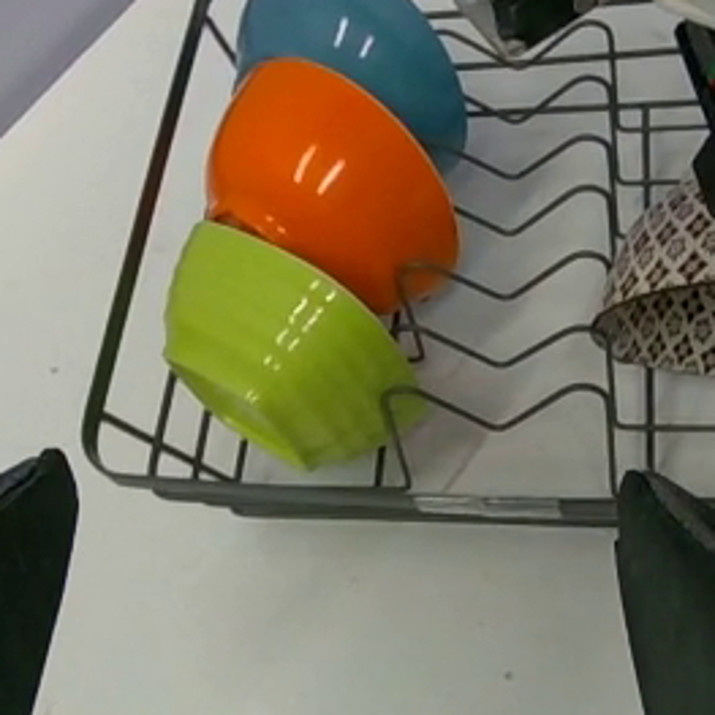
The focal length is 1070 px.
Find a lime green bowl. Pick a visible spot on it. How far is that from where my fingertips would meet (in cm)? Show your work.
Where the fingertips would meet: at (342, 489), depth ≈ 14.9 cm
Lime green bowl: at (275, 349), depth ≈ 36.9 cm
Forward = object depth - fingertip depth = 36.9 - 14.9 = 22.0 cm
Right of the fingertips ≈ -3.2 cm
Down from the fingertips ≈ -2.2 cm
Total distance = √(forward² + right² + down²) = √(22.0² + (-3.2)² + (-2.2)²) = 22.3 cm
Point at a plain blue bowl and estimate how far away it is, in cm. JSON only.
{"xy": [324, 4], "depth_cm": 42.0}
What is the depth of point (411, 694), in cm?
41.8
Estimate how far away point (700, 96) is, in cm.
26.3
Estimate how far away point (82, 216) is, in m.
0.575
